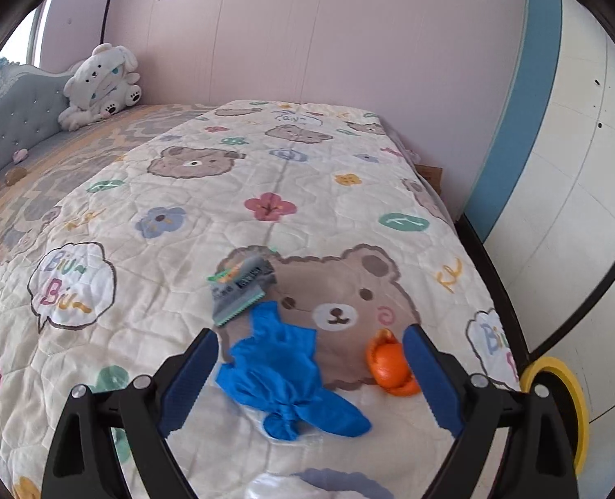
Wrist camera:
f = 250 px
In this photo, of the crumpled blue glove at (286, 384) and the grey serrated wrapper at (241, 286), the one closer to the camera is the crumpled blue glove.
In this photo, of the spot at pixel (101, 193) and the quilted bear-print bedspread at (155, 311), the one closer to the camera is the quilted bear-print bedspread at (155, 311).
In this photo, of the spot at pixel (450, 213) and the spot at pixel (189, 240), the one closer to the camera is the spot at pixel (189, 240).
